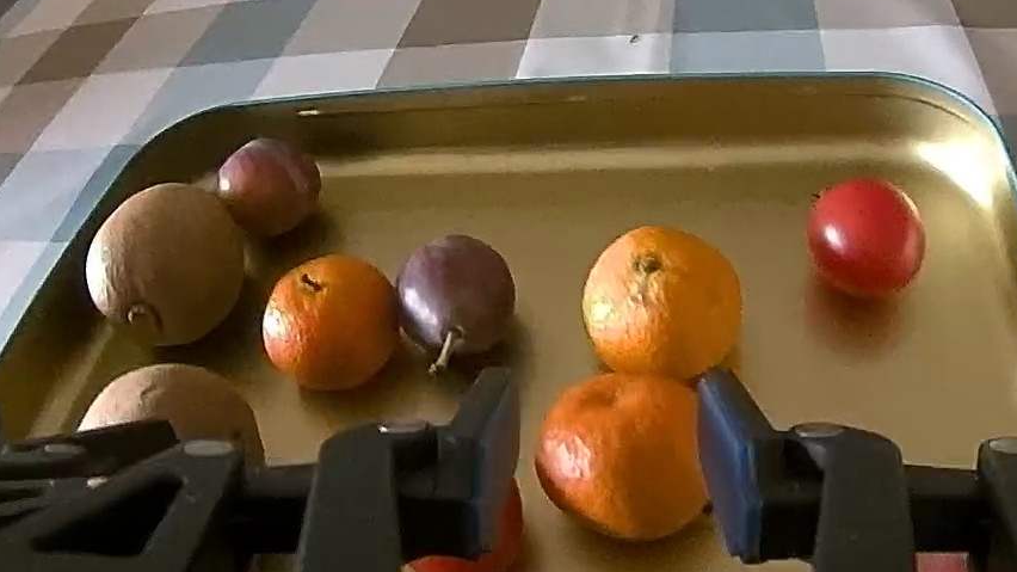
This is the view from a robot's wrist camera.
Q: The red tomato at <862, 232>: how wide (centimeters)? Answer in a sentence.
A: The real-world width of the red tomato at <862, 232> is close to 3.4 cm.
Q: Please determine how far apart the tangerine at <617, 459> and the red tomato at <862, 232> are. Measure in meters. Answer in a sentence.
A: As the crow flies, the tangerine at <617, 459> to the red tomato at <862, 232> is 0.102 m.
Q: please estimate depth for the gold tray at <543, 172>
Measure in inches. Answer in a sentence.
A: Seen from the camera, the gold tray at <543, 172> lies at a depth of 12.7 in.
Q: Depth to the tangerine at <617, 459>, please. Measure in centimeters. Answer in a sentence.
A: The camera is separated from the tangerine at <617, 459> by 19.4 cm.
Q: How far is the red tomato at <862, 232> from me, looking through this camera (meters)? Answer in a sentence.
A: The depth of the red tomato at <862, 232> is 0.250 m.
